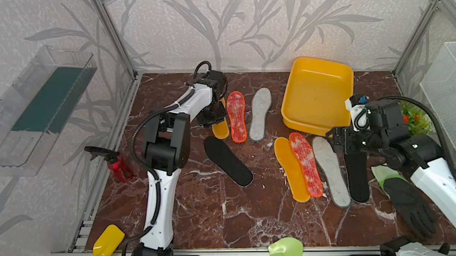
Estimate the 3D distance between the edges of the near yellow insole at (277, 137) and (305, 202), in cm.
23.8
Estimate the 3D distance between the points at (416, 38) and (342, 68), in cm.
29.9
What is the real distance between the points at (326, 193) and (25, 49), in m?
0.930
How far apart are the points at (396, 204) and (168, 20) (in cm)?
100.9
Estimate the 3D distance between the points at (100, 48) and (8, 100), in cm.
43.1
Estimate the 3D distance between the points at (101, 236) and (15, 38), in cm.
57.1
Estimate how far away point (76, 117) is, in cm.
90.8
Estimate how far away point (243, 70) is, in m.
1.250
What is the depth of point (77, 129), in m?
0.904
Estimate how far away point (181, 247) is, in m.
0.791
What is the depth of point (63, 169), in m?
0.840
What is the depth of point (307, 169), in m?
0.930
